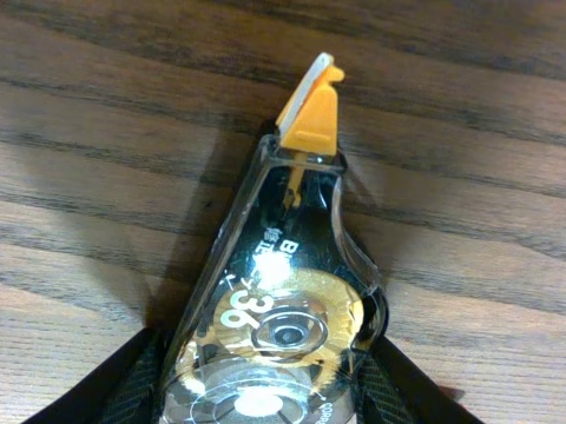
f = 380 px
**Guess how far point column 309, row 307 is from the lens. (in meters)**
That's 0.070 m.

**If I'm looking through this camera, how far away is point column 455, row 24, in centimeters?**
I'd say 5.5 cm.

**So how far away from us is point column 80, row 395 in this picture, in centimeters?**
5.8 cm.

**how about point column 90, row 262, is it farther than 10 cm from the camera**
No.

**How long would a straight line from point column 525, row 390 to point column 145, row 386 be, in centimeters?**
About 11.4 cm apart.

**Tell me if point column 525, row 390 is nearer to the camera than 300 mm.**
Yes.

